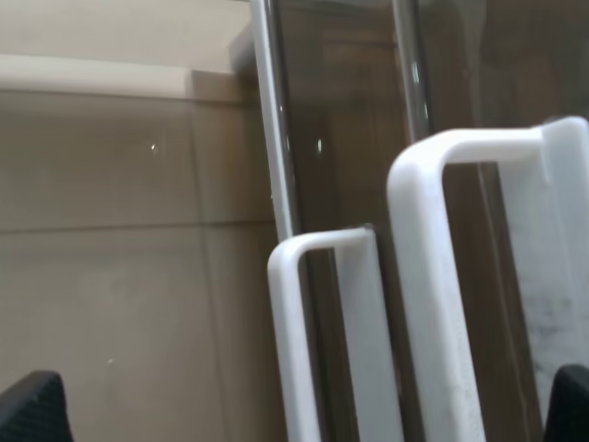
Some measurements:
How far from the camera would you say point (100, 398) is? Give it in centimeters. 29.1 centimeters or so.
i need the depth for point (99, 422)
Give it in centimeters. The depth is 28.9 centimeters.
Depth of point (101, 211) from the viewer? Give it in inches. Close to 11.8 inches.
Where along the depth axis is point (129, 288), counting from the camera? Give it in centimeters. 30.1 centimeters.
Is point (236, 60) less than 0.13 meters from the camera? No
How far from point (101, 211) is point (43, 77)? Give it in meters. Around 0.067 meters.
